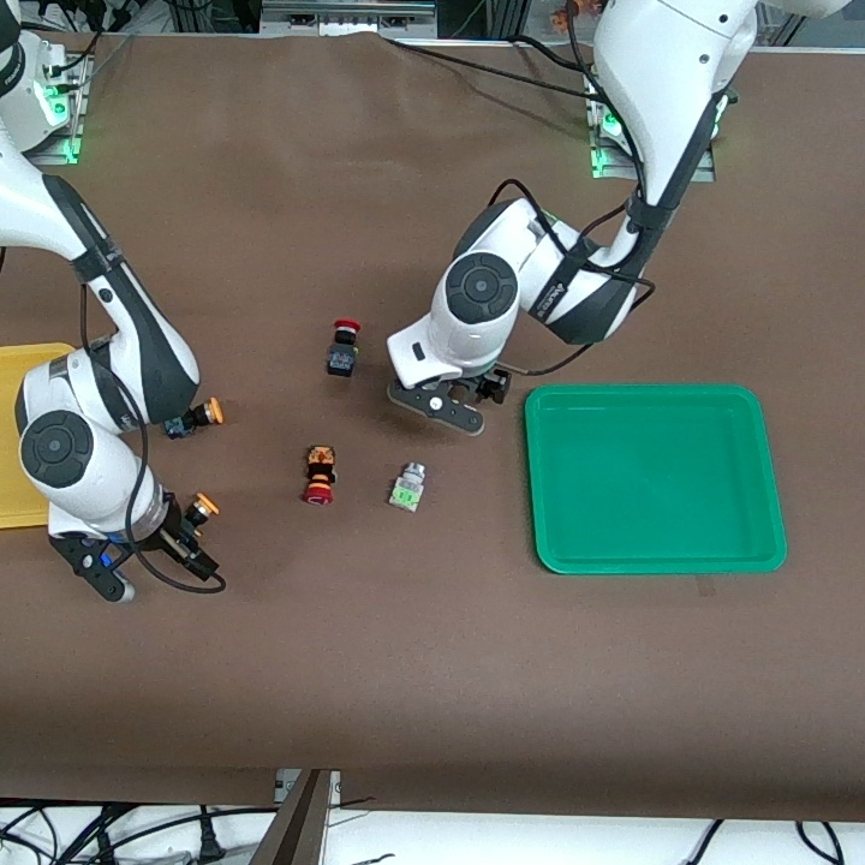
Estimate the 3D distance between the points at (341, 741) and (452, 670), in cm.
16.5
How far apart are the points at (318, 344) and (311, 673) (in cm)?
46.2
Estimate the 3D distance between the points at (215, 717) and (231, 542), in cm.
22.3
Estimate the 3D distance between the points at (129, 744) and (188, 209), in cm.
77.9
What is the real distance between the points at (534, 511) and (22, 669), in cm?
70.1
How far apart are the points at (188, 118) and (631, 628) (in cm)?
102.2
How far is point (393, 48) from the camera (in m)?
1.294
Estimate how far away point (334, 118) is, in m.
1.265
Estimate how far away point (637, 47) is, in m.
0.657
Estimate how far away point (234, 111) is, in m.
1.267
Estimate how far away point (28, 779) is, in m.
0.961
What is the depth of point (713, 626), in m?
1.024
